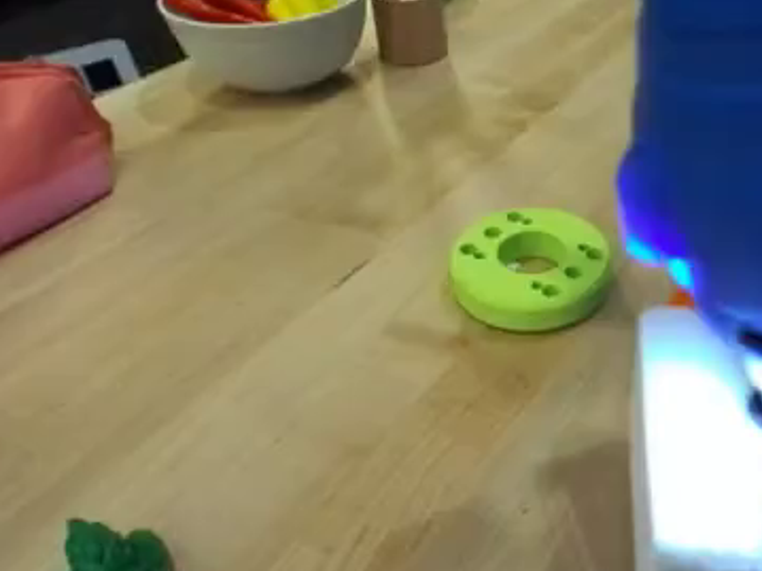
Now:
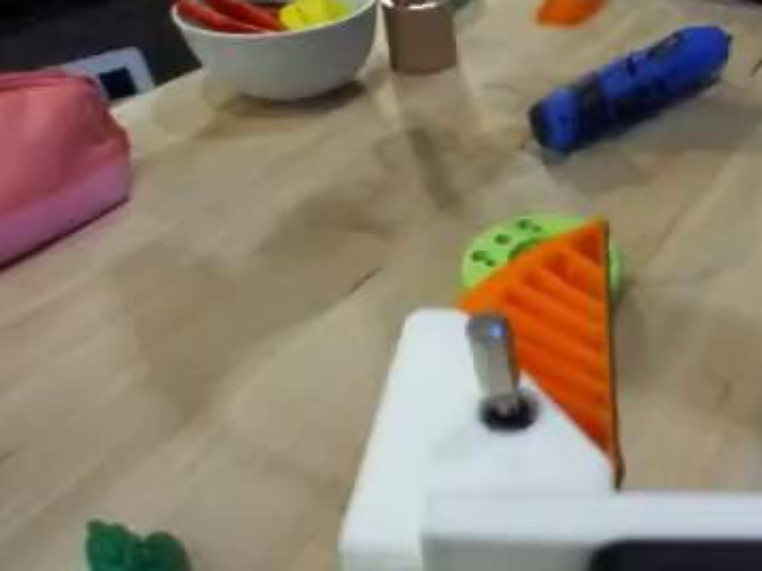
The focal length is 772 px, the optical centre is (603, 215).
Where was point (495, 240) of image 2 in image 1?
[484, 234]
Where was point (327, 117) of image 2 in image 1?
[315, 110]
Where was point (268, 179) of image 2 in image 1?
[254, 172]
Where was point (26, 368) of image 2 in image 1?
[5, 363]
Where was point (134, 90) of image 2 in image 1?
[119, 81]
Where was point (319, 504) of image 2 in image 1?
[304, 500]
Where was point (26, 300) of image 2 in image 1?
[6, 294]
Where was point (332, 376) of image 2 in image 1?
[317, 371]
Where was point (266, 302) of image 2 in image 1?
[251, 296]
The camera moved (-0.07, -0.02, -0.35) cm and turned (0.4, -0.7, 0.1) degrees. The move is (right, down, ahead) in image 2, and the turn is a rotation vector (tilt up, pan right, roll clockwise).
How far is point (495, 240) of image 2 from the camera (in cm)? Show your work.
Match in image 1: (484, 234)
Lens distortion: small
With the camera's turn undone = (484, 234) rotated by (-0.4, 0.7, -0.1) degrees = (494, 240)
Disparity in x = 494 - 495 = -1 px, too small to triangulate
Estimated depth ≈ 43.7 cm
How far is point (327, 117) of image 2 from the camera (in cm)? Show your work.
Match in image 1: (315, 110)
Lens distortion: small
With the camera's turn undone = (315, 110) rotated by (-0.4, 0.7, -0.1) degrees = (326, 116)
Disparity in x = 326 - 327 = -1 px, too small to triangulate
Estimated depth ≈ 59.9 cm
